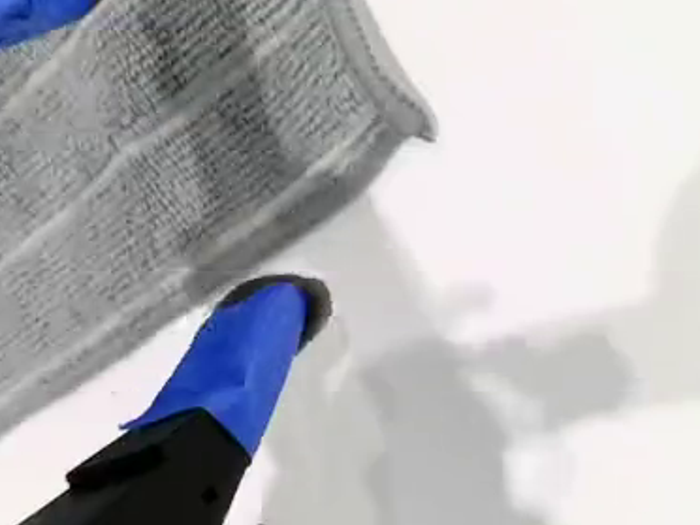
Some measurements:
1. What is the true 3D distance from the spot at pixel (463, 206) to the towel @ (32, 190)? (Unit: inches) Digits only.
3.5
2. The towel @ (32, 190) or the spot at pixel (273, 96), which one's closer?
spot at pixel (273, 96)
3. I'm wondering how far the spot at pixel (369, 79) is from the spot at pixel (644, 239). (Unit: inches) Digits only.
2.1
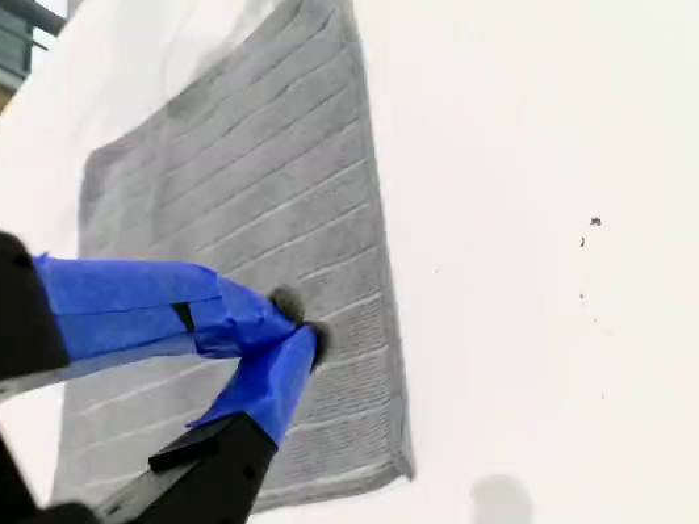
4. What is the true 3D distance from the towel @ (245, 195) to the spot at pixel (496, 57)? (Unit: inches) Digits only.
5.8
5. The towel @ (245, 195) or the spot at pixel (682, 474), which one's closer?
spot at pixel (682, 474)
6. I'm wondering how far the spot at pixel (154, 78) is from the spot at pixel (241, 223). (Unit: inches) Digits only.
7.2
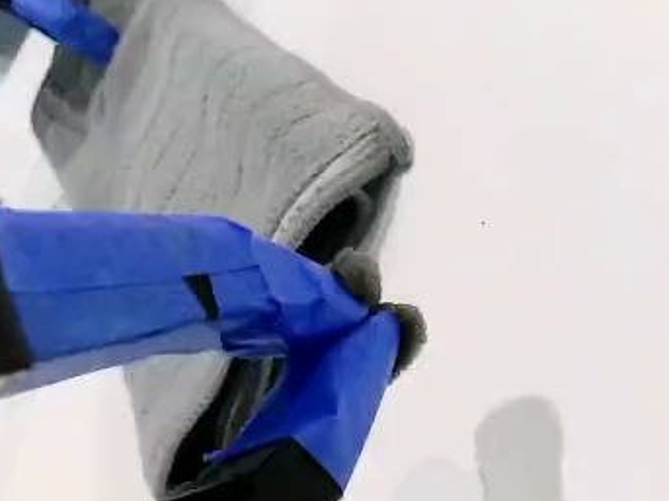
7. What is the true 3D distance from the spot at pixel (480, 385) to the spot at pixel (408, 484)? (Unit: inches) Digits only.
1.0
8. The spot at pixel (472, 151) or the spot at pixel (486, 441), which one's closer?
spot at pixel (486, 441)
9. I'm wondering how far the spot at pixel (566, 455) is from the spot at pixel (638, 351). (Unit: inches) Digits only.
0.8
